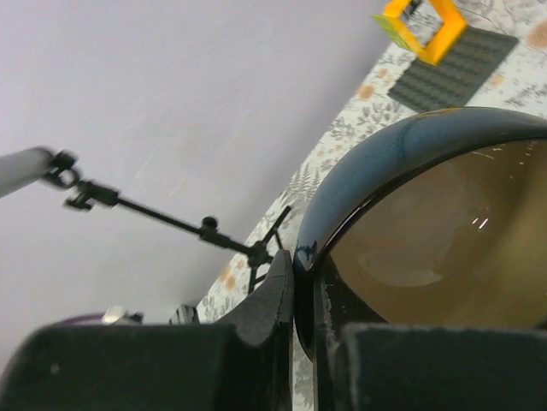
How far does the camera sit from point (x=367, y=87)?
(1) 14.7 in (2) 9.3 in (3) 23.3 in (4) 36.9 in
3
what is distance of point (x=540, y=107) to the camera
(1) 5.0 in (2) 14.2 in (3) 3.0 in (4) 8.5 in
2
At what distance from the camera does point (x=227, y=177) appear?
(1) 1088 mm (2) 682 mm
2
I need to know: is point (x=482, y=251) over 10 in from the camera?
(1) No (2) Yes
1
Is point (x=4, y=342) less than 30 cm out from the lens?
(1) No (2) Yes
1
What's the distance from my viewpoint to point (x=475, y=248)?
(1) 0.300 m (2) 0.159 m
2
